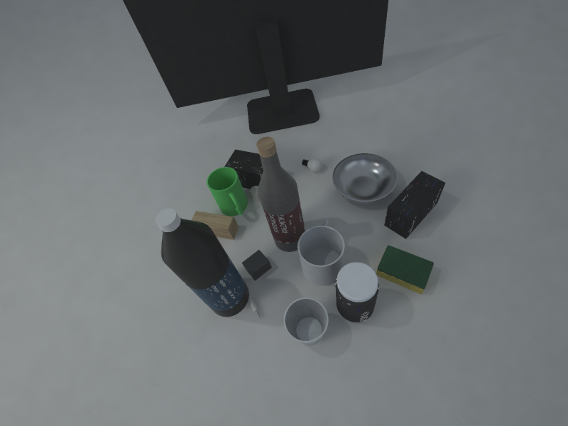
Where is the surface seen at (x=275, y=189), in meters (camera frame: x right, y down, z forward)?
(-0.015, -0.042, 0.572)

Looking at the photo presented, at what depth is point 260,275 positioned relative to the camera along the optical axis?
713 millimetres

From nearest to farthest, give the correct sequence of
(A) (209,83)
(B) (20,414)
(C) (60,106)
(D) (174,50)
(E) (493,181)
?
(B) (20,414)
(E) (493,181)
(D) (174,50)
(A) (209,83)
(C) (60,106)

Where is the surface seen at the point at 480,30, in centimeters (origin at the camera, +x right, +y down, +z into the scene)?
(68.6, -63.6, 112.4)

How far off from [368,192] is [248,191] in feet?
1.03

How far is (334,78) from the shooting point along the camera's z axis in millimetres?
1091

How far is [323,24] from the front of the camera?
2.711ft

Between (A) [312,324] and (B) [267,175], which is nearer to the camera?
(B) [267,175]

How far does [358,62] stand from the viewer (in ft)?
3.02

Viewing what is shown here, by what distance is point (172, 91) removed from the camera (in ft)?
3.03

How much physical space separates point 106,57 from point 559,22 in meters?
1.75

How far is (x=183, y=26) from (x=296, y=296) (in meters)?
0.70

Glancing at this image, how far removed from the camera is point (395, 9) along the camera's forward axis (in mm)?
1293

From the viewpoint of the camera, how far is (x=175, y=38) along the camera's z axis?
810 millimetres

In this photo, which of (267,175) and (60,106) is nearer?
(267,175)

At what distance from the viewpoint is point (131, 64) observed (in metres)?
1.35

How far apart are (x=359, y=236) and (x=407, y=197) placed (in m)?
0.13
